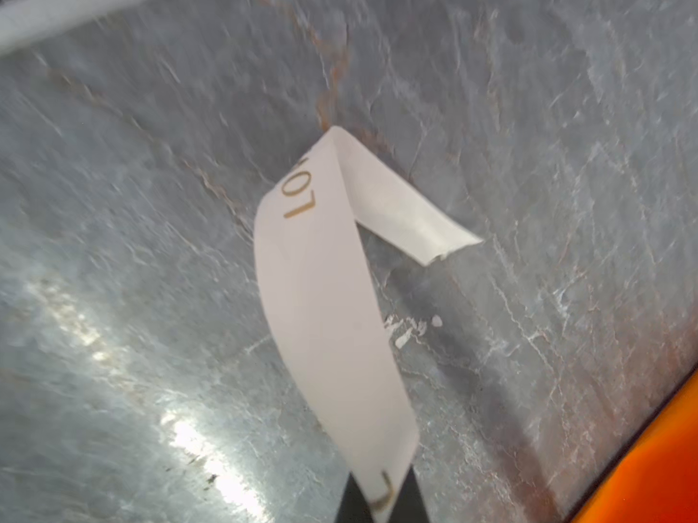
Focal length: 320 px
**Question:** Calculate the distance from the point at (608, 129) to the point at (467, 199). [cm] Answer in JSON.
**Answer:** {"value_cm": 11.0}

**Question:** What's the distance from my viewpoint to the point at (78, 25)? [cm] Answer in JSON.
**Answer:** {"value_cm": 10.6}

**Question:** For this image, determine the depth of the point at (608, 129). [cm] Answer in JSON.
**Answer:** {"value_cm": 18.7}

